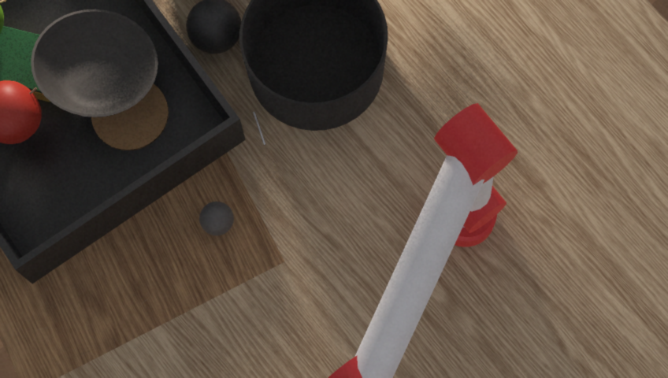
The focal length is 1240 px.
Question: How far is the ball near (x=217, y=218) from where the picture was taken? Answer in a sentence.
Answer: The ball near (x=217, y=218) sits about 4.6 feet away.

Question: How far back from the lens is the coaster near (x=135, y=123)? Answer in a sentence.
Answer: Its depth is about 4.9 feet.

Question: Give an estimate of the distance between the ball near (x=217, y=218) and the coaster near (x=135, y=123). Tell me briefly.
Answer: approx 0.6 feet

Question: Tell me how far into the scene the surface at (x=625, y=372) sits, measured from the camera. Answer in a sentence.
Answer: Its depth is about 4.6 feet.

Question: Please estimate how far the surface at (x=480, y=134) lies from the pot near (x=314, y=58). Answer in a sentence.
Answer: They're about 1.4 feet apart.

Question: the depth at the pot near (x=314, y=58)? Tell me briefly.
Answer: Close to 4.9 feet.

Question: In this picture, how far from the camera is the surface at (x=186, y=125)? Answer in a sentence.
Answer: That's 4.9 feet.

